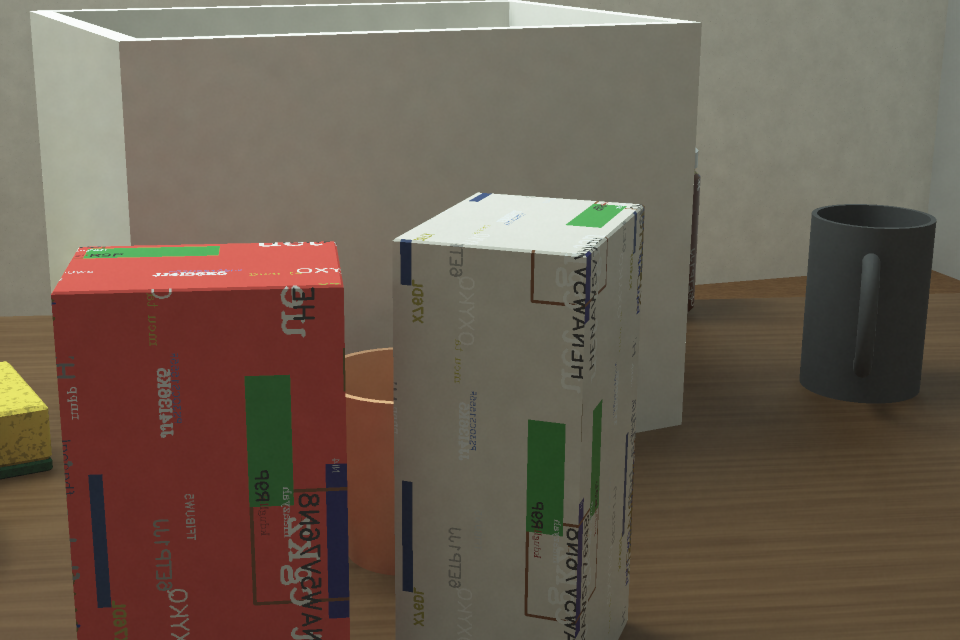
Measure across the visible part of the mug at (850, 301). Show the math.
Physical size: about 7.0 cm
Opposite edges: (805, 298), (927, 308)
Size in the image = sqrt((927 - 805)^2 + (308 - 298)^2) = 122 px
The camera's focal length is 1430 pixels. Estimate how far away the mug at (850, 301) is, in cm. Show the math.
Distance = focal length * physical size / size in the image = 1430 * 7.0 / 122 = 82.0 cm
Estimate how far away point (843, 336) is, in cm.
82.8
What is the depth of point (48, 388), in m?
0.85
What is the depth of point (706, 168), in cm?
374.4
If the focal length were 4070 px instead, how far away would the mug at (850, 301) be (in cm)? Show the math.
Distance = focal length * physical size / size in the image = 4070 * 7.0 / 122 = 233.5 cm
